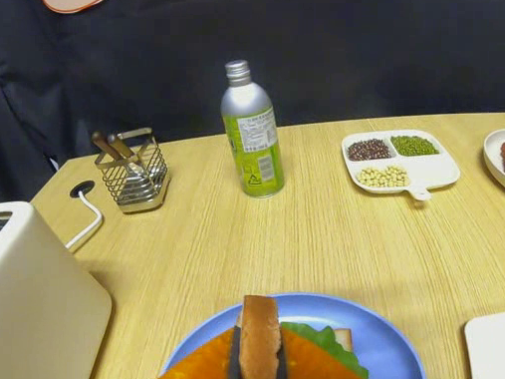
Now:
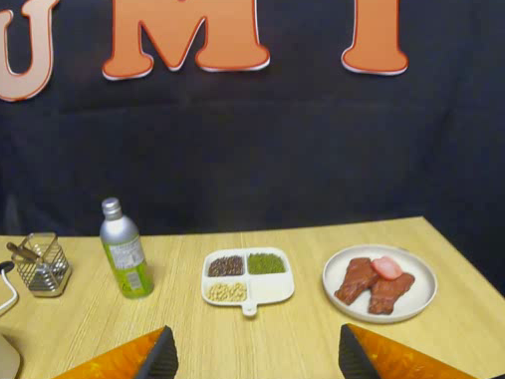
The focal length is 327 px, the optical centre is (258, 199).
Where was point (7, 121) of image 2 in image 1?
[71, 36]
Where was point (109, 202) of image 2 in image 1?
[233, 65]
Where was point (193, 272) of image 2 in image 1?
[329, 160]
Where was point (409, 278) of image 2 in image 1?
out of view
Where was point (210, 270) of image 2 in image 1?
[351, 154]
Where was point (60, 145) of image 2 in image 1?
[141, 46]
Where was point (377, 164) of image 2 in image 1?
[499, 55]
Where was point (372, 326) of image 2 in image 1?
out of view
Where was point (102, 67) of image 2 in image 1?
out of view
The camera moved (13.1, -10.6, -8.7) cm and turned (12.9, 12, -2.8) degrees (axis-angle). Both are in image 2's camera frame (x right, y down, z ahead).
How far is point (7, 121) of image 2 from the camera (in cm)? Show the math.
Same point in image 1: (71, 36)
Lens distortion: too large to triangulate
Depth: about 68.5 cm
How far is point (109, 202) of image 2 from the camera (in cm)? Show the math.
Same point in image 1: (233, 65)
Lens distortion: too large to triangulate
Depth: about 46.1 cm
